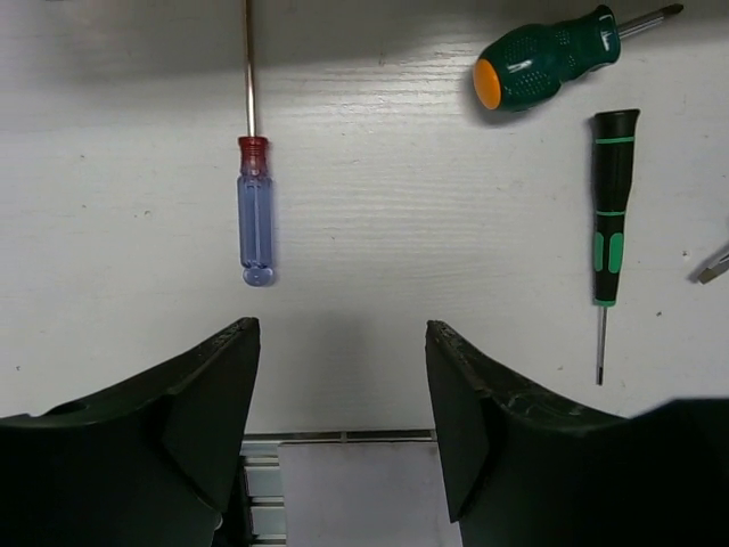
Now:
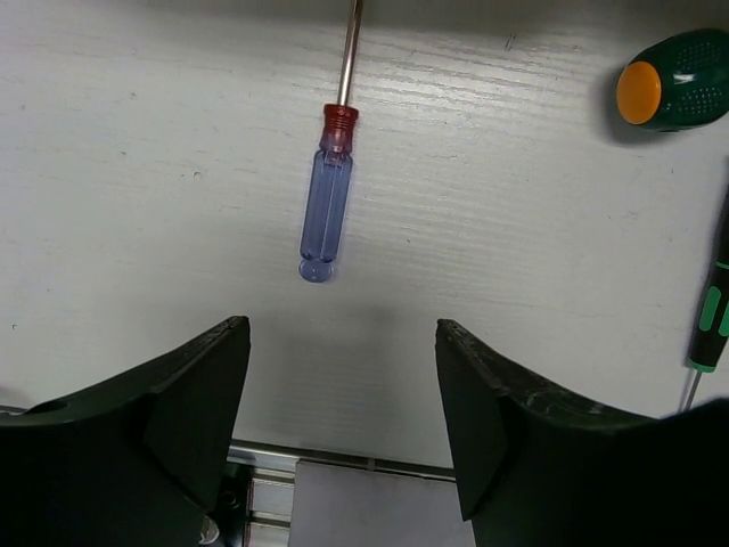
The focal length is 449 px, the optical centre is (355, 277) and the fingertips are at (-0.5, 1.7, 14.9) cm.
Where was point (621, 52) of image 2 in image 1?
[475, 51]
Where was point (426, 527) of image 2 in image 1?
[401, 485]
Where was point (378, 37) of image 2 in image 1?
[273, 74]
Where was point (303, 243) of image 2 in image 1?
[243, 255]
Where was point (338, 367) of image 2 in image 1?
[297, 356]
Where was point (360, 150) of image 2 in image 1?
[276, 170]
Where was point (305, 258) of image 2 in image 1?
[247, 267]
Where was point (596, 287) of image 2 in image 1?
[501, 250]
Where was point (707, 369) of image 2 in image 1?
[610, 304]
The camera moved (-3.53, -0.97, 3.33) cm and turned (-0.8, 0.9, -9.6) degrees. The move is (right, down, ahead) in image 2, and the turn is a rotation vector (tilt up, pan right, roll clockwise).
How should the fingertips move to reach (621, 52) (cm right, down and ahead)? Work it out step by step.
In image 1: (475, 51)
Lens distortion: small
Without the rotation = (475, 51) rotated by (0.8, -0.9, 9.6) degrees = (505, 67)
Disparity in x = 505 − 621 = -116 px
Pixels from centre = 505 − 355 = 150 px
Depth = (focal length × move right − pixels from centre × move ahead) / disparity = (449 × (-3.53) − 150 × 3.33) / (-116) = (-1584.97 − 499.5) / (-116) = -2084.47 / (-116) = 18.0 cm
Right of the camera ≈ 10.9 cm
Down from the camera ≈ -9.2 cm
Offset = (right, down, depth) − fingertips = (10.9, -9.2, 18.0) − (-0.5, 1.7, 14.9) = (11.4, -10.9, 3.1) cm
Between the fingers? no
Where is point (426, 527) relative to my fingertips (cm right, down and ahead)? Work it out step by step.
In image 1: (401, 485)
Lens distortion: small
Without the rotation = (401, 485) rotated by (0.8, -0.9, 9.6) degrees = (359, 481)
Disparity in x = 359 − 426 = -67 px
Pixels from centre = 359 − 355 = 4 px
Depth = (focal length × move right − pixels from centre × move ahead) / disparity = (449 × (-3.53) − 4 × 3.33) / (-67) = (-1584.97 − 13.32) / (-67) = -1598.29 / (-67) = 23.9 cm
Right of the camera = (x − centre x) × depth / focal length = (426 − 355) × 23.9 / 449 = 3.8 cm
Down from the camera = (y − centre y) × depth / focal length = (527 − 277) × 23.9 / 449 = 13.3 cm
Offset = (right, down, depth) − fingertips = (3.8, 13.3, 23.9) − (-0.5, 1.7, 14.9) = (4.3, 11.6, 9.0) cm
Between the fingers? no
